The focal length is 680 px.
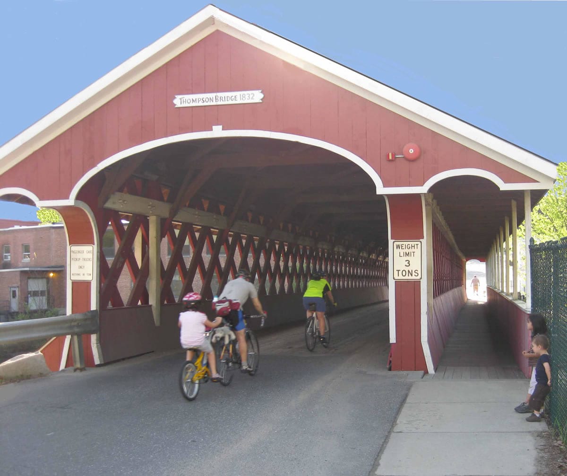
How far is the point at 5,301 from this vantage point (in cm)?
4888

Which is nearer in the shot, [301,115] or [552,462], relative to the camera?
[552,462]

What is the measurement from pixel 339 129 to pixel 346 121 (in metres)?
0.14

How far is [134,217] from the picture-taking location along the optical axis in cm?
1200

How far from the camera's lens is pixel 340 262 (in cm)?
3078

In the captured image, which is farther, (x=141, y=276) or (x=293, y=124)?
(x=141, y=276)

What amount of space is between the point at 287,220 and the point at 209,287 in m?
5.74

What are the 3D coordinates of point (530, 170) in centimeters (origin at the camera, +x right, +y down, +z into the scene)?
(324, -88, 895)

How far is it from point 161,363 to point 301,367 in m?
2.34

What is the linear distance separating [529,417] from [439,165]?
398cm

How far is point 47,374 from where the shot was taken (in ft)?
32.6

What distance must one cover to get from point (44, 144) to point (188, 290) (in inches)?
187

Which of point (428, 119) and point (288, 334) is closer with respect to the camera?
point (428, 119)

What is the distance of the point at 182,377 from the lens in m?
7.56

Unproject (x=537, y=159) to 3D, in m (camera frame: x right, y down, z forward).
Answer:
(3.30, -1.02, 8.85)

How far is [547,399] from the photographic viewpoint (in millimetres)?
6504

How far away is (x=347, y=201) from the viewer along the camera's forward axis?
736 inches

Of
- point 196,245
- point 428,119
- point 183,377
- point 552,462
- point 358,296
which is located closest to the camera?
point 552,462

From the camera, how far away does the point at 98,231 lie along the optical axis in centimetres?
1098

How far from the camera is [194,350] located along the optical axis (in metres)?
7.94

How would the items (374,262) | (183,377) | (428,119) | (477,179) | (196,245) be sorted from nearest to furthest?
(183,377) → (428,119) → (477,179) → (196,245) → (374,262)

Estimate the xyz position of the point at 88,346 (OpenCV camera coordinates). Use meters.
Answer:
(-3.05, 1.69, 10.66)

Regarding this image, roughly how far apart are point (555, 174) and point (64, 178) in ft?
23.2
